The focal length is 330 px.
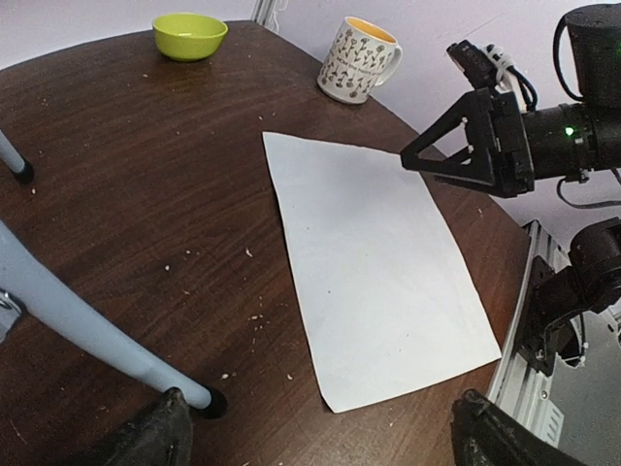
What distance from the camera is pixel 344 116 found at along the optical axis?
0.449 meters

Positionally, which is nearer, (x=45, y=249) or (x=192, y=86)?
(x=45, y=249)

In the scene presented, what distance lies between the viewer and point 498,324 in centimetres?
32.0

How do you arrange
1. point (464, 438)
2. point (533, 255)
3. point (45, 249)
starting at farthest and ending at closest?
point (533, 255) > point (45, 249) > point (464, 438)

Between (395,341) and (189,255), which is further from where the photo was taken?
(395,341)

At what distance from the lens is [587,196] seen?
0.429 metres

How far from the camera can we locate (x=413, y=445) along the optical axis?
21.2 centimetres

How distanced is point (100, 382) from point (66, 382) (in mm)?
24

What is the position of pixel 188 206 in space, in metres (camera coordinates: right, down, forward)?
(-0.112, -0.032, 0.265)

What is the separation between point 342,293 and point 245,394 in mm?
116

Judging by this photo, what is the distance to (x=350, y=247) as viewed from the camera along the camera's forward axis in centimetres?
30.5

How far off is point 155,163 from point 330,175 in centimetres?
18.5

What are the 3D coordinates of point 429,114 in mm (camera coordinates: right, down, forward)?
(203, -238, 547)

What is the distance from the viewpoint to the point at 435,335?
0.281 m

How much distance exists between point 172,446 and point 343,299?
0.200 meters

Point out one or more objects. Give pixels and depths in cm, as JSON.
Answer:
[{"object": "page", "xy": [373, 262], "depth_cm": 30.5}, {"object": "tripod leg", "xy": [86, 326], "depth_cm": 7.8}]

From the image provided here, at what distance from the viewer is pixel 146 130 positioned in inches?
11.68

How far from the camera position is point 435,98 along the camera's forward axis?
1.724 feet
